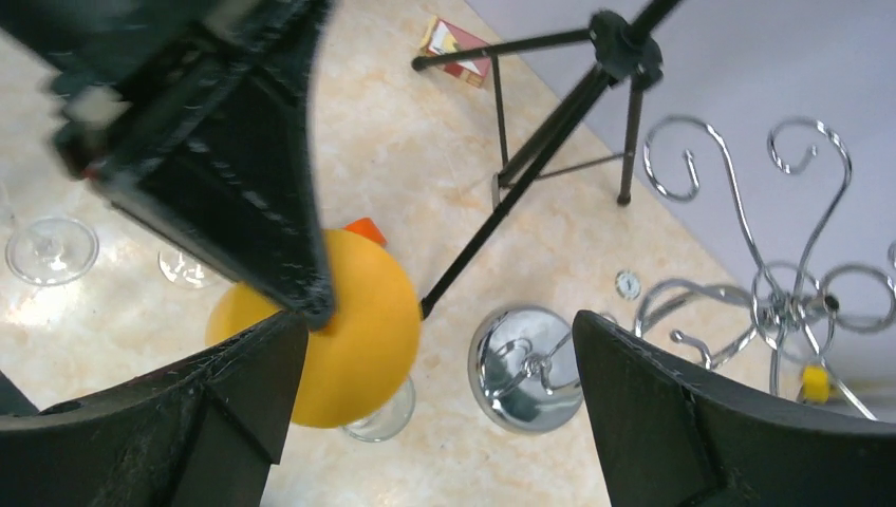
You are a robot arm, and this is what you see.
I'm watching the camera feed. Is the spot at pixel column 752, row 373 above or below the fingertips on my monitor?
Below.
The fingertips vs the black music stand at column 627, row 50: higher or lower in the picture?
Lower.
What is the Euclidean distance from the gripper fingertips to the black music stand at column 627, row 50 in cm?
About 30.7 centimeters.
